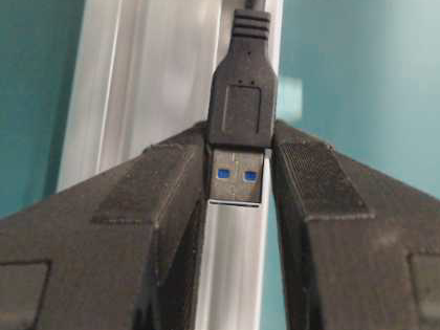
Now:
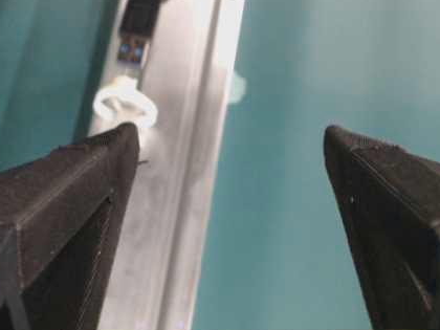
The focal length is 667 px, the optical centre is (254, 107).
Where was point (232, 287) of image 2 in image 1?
out of view
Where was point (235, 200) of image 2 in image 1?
out of view
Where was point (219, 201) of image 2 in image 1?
out of view
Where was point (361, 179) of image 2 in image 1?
on the gripper
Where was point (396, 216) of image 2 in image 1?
on the gripper
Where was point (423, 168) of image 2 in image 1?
on the gripper
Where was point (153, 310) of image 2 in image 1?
out of view
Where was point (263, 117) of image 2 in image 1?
out of view
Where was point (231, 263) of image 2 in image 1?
out of view
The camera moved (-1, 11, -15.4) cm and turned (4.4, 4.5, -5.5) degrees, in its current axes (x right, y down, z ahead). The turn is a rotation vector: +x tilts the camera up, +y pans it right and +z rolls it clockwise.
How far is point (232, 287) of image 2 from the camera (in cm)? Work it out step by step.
Same point in image 1: out of view, so can't triangulate
Depth ~ 31.4 cm
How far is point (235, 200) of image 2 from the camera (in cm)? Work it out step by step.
Same point in image 1: out of view, so can't triangulate
Depth ~ 32.8 cm
